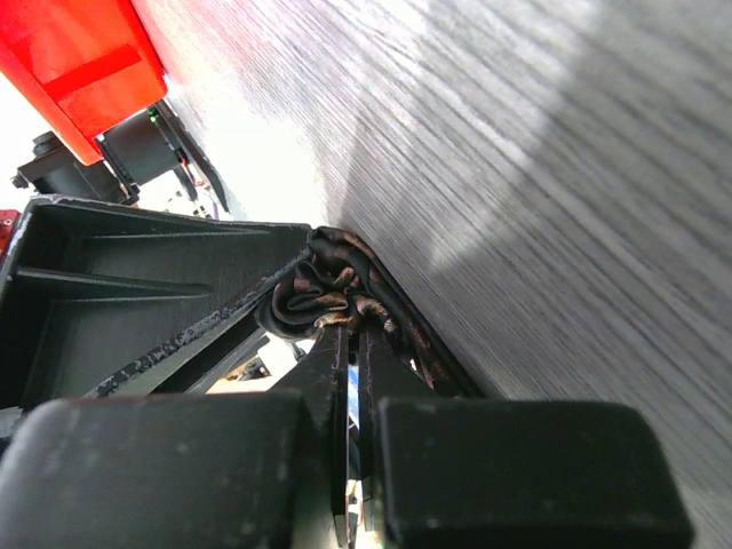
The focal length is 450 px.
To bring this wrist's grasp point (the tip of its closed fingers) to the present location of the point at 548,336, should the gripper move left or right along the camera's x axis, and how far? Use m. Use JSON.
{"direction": "right", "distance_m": 0.034}

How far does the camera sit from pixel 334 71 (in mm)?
88

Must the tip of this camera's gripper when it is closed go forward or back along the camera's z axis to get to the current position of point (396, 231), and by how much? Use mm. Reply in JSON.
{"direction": "back", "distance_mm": 41}

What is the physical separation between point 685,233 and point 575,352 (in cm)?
3.3

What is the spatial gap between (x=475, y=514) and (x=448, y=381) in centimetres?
8.8

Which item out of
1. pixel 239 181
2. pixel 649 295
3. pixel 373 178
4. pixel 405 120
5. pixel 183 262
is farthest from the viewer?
pixel 239 181

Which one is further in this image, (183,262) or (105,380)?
(183,262)

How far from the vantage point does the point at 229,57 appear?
14.7 centimetres

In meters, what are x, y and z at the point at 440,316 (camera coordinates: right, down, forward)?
(0.019, 0.011, 0.115)

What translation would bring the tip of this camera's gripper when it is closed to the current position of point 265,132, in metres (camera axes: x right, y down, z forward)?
(-0.034, -0.069, 0.012)

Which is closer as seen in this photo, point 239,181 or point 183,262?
point 183,262

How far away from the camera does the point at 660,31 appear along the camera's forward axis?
0.04 meters

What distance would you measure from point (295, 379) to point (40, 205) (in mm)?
97

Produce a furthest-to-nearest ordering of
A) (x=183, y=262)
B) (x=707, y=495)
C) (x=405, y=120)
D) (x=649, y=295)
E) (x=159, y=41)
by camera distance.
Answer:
(x=159, y=41), (x=183, y=262), (x=405, y=120), (x=649, y=295), (x=707, y=495)

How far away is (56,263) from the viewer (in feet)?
0.43

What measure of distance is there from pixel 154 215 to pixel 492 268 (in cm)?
10.7

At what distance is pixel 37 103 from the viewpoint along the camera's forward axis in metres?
0.25

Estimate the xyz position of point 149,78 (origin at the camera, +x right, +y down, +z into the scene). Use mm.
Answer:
(-145, -130, 294)

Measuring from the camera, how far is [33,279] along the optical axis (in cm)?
12.0

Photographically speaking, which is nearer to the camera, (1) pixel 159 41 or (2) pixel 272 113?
(2) pixel 272 113

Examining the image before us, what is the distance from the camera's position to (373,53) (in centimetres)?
7.2

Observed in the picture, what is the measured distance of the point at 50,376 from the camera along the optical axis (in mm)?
119

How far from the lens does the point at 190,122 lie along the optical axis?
0.36 metres

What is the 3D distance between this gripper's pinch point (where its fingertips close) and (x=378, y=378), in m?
0.06

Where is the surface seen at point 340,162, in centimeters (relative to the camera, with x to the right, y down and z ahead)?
(-0.7, -2.8, 11.4)

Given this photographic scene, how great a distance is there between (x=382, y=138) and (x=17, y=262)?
0.343 feet

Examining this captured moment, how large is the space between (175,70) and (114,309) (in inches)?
7.59
